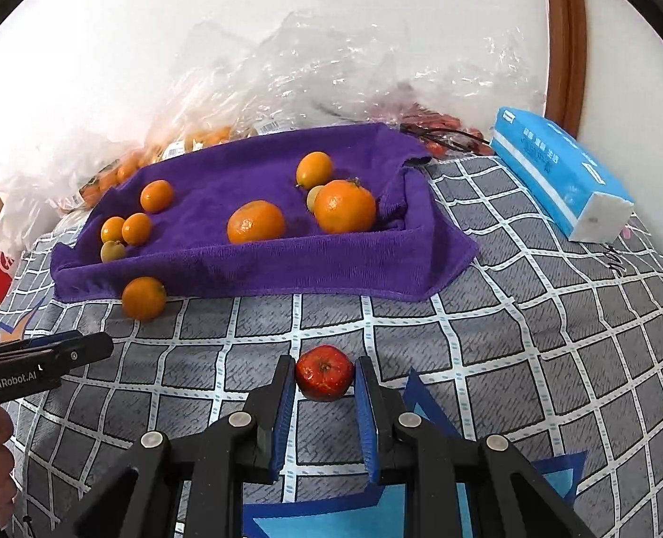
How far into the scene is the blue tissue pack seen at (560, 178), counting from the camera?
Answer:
17.9 cm
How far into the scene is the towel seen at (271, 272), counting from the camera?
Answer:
17.4 cm
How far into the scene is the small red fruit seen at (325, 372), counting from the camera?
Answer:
10.5 cm
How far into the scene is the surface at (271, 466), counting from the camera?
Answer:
6.0 cm
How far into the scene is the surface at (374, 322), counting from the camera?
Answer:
15.7 cm
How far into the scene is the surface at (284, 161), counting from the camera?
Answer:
31.5 cm
